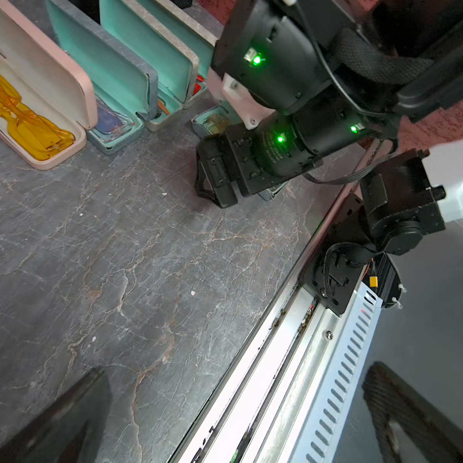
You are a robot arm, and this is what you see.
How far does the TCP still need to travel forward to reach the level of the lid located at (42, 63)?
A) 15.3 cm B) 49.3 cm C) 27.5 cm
C) 27.5 cm
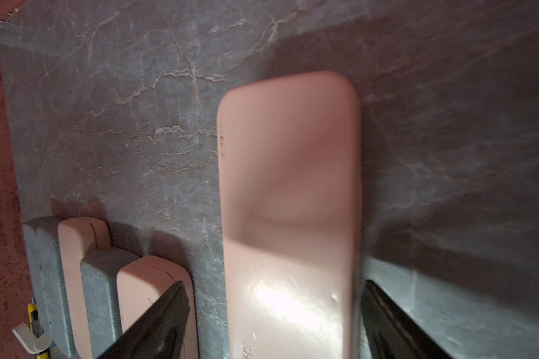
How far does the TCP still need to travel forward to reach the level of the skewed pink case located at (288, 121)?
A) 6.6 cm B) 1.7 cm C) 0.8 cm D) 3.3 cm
D) 3.3 cm
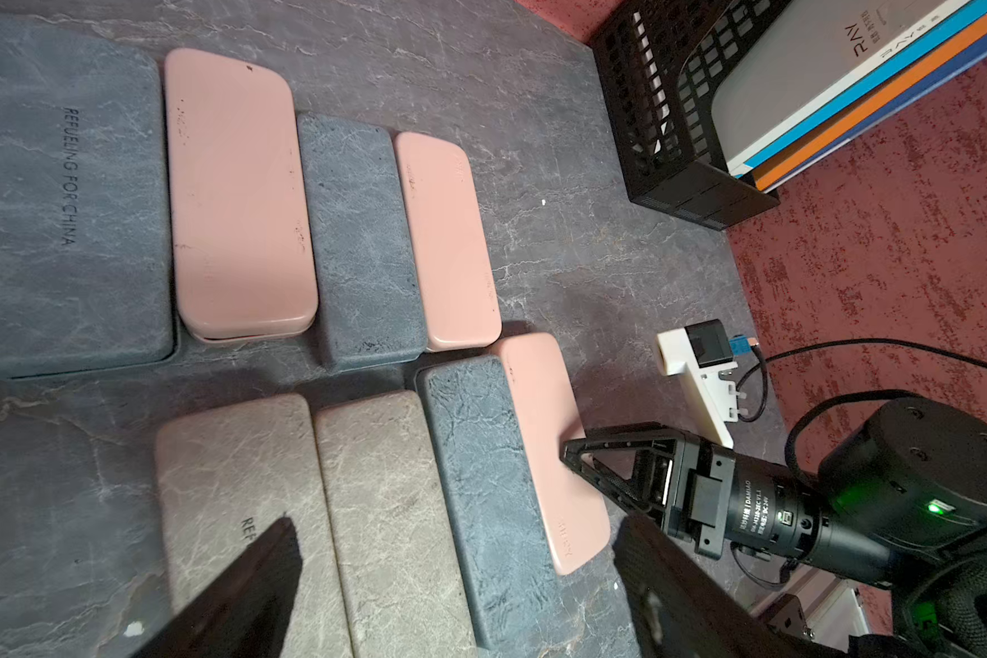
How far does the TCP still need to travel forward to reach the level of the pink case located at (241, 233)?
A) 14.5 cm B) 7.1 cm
A) 14.5 cm
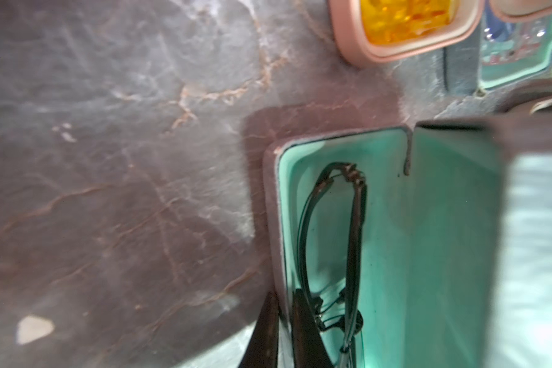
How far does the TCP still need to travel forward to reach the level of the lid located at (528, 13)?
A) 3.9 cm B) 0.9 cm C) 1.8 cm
A) 3.9 cm
